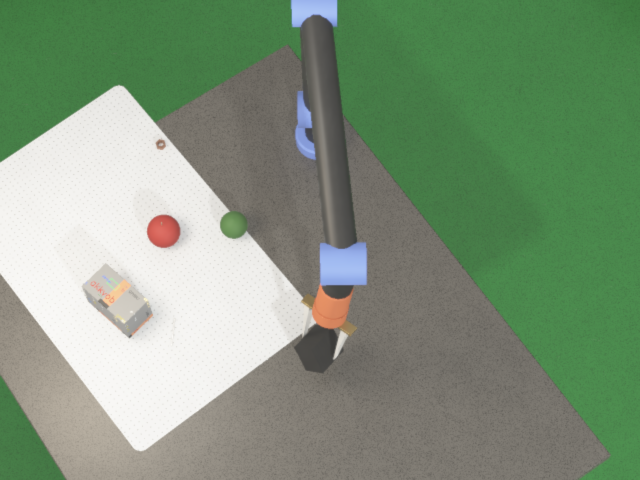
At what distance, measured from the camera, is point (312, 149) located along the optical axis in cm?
313.0

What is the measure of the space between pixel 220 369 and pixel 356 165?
52.3 cm

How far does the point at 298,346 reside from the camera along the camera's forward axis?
9.480 feet

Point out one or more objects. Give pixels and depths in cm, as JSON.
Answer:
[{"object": "block", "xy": [318, 349], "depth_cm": 287.5}]

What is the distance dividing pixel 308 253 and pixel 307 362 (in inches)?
10.67

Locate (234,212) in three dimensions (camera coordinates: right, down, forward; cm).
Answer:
(-17.3, -5.6, 305.5)

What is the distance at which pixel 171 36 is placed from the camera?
4279 millimetres

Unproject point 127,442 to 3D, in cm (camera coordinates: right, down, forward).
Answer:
(-37.1, 39.0, 291.6)

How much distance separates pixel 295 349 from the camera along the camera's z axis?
113.96 inches

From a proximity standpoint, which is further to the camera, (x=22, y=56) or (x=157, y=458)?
(x=22, y=56)

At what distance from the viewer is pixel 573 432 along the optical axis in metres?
2.910

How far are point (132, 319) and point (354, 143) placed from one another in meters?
0.609

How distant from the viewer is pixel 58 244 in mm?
3088

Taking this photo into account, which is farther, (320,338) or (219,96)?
(219,96)

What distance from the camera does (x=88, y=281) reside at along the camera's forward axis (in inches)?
116.74

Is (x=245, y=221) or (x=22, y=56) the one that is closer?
(x=245, y=221)

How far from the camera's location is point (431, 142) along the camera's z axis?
412.8 cm

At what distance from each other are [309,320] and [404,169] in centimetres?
129.4
